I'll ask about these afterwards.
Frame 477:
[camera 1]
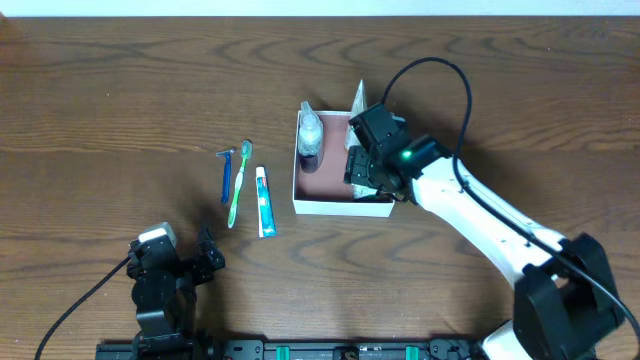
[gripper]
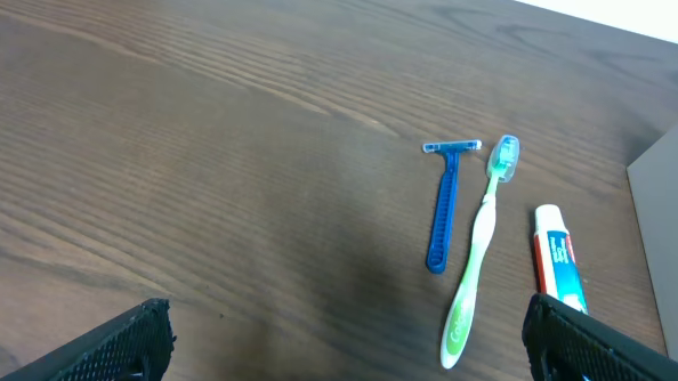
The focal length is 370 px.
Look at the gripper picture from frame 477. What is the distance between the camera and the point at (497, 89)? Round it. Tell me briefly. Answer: Maybe 37 centimetres.
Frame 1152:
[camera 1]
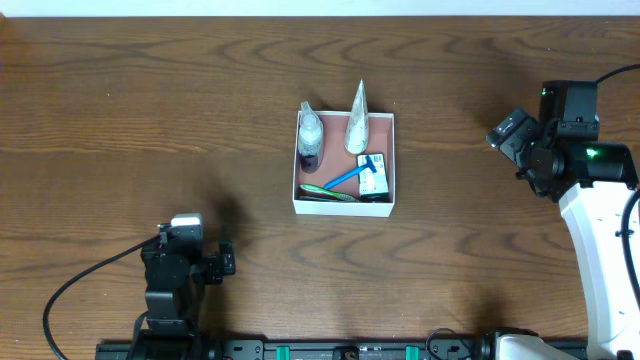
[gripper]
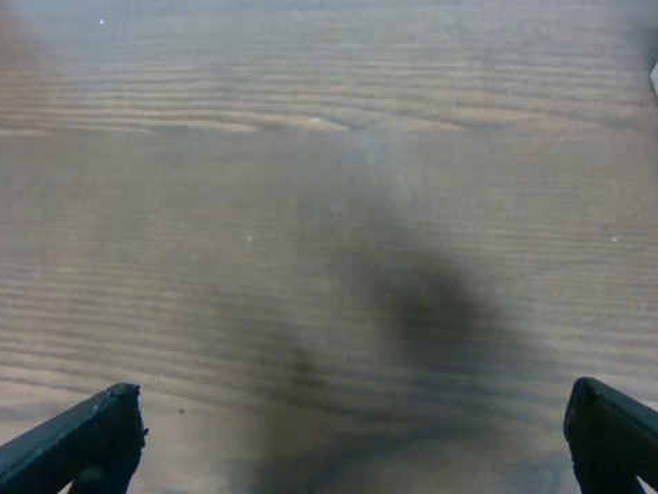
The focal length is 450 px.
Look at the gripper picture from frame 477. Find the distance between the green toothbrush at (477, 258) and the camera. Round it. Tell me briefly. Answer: About 24 centimetres.
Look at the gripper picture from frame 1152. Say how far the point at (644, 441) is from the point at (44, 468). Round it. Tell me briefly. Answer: 9 centimetres
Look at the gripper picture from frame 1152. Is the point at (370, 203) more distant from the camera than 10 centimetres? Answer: yes
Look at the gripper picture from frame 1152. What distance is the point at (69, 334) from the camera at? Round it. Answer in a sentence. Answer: It's about 24 centimetres away.
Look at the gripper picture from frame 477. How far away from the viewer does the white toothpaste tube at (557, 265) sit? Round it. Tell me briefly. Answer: Approximately 23 centimetres.
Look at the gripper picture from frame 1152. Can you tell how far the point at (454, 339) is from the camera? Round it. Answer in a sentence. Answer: I'd estimate 21 centimetres.
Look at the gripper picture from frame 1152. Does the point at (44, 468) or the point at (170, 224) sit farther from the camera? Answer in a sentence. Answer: That would be the point at (170, 224).
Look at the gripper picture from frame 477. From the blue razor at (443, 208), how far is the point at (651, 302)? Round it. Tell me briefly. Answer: About 15 centimetres apart.
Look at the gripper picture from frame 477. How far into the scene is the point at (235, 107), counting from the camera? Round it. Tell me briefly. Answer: Estimated at 30 centimetres.
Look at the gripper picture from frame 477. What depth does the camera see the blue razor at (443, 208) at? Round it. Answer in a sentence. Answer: It's roughly 26 centimetres from the lens.
